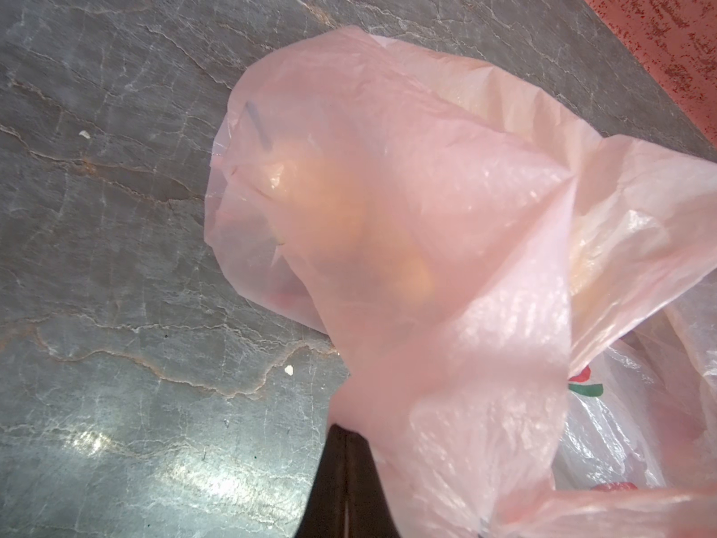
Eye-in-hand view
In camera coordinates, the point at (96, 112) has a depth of 18.3 centimetres.
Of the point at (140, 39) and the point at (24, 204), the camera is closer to the point at (24, 204).
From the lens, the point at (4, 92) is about 16.6 centimetres away.
